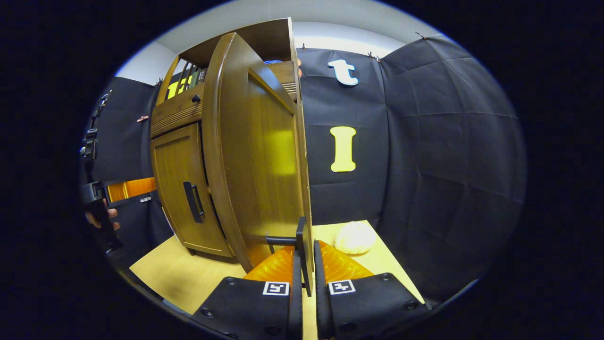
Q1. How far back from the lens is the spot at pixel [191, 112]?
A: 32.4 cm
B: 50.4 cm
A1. A

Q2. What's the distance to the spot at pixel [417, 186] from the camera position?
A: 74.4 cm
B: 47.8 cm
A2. A

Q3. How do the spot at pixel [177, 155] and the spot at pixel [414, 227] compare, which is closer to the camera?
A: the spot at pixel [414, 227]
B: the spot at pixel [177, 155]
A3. B

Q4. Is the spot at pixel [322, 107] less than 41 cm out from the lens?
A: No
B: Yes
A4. A

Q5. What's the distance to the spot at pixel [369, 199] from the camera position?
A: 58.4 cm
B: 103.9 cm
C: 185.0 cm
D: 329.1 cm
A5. B

